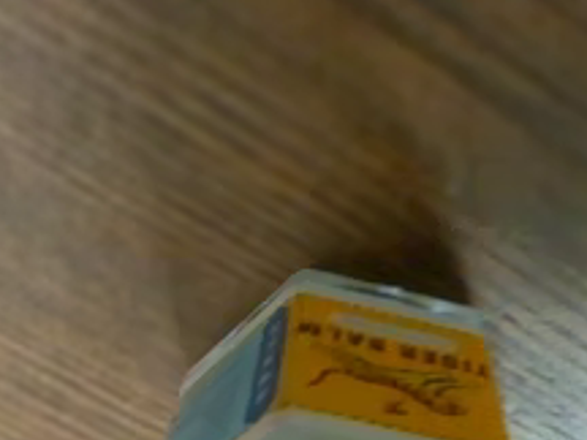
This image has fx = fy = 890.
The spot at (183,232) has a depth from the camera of 0.109 m.
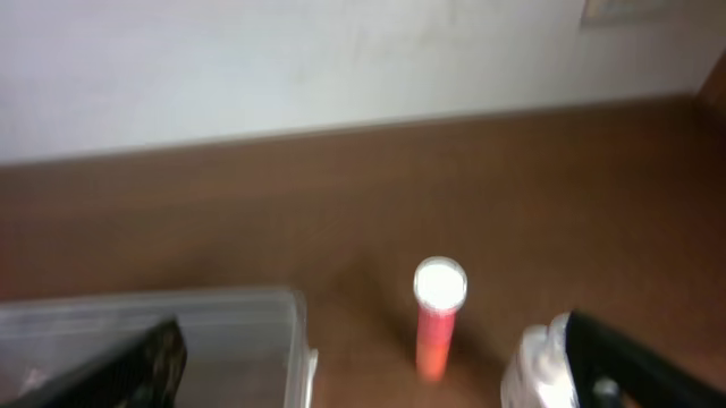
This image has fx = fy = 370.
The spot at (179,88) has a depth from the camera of 0.582 m.
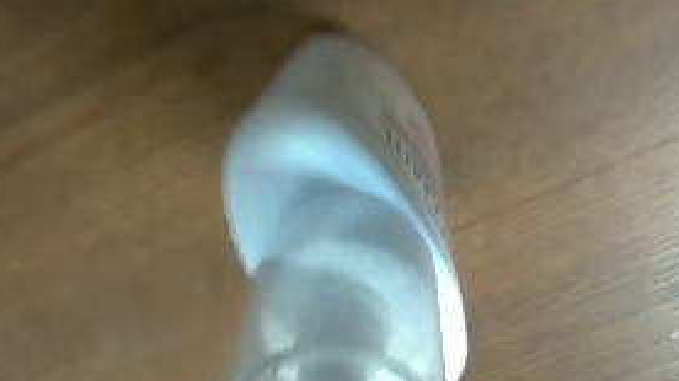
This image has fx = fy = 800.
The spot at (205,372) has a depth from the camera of 0.256 m.
